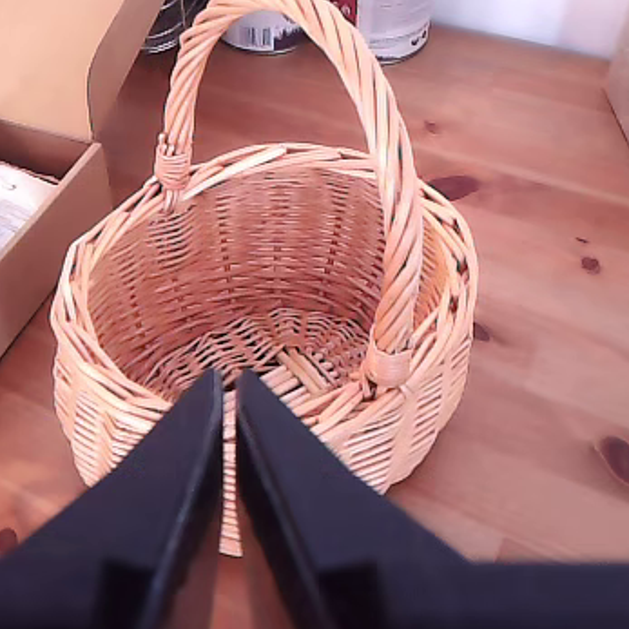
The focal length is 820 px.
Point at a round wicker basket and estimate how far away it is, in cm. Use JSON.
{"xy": [260, 309], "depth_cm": 52.3}
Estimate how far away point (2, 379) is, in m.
0.508
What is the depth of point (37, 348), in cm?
52.3
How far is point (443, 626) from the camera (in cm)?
5.2
